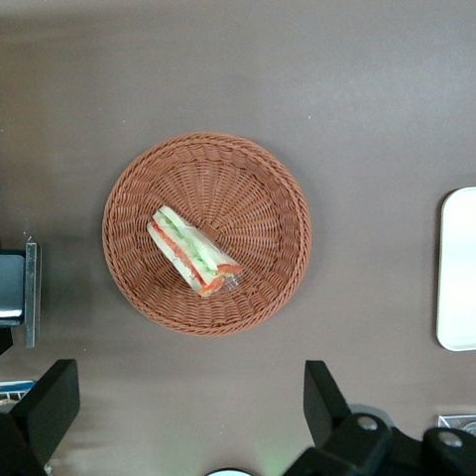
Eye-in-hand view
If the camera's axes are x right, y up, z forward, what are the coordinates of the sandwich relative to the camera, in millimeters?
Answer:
(-39, -11, 500)
